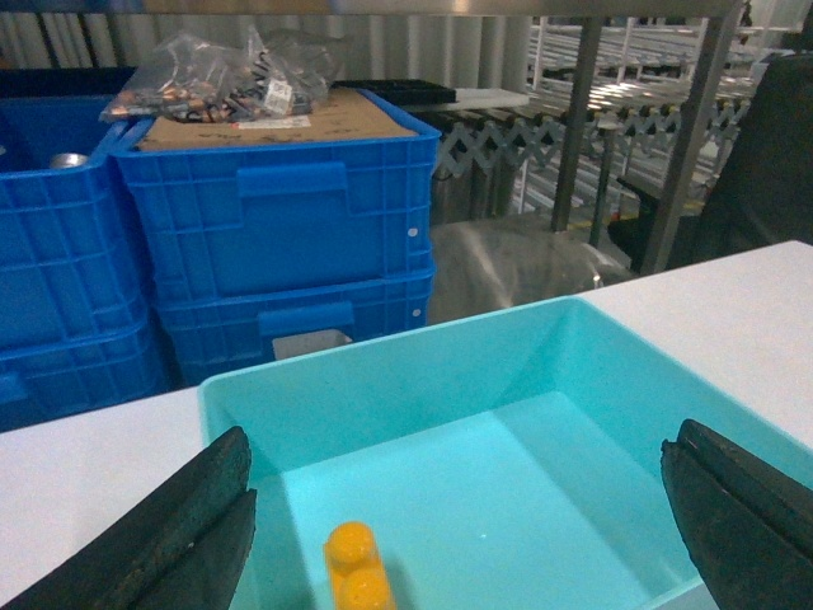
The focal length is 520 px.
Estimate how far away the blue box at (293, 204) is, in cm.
53.4
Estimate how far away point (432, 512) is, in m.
0.377
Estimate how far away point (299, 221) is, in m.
0.537
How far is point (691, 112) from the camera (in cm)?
106.2
